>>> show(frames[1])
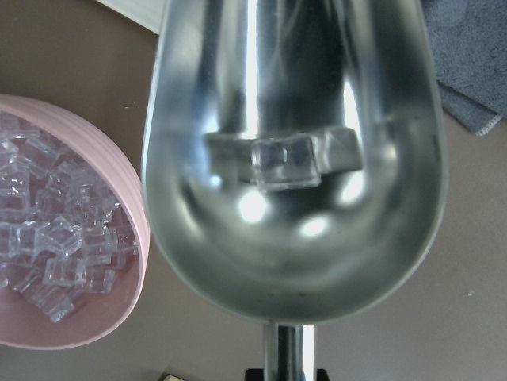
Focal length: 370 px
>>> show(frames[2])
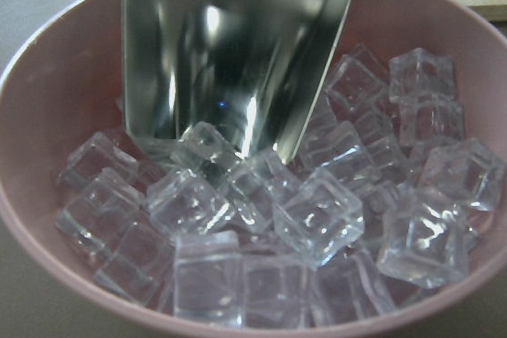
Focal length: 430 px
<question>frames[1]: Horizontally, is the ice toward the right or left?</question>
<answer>Left</answer>
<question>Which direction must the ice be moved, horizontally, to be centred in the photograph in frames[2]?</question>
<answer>Left</answer>
